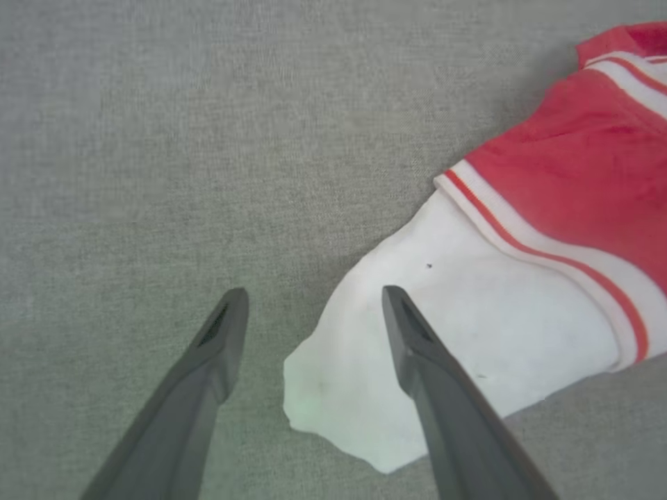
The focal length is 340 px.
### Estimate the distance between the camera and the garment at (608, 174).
13.4 cm

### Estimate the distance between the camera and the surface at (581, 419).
14.8 cm

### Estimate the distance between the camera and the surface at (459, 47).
17.7 cm

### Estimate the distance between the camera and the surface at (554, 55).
18.4 cm

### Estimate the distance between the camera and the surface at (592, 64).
14.4 cm

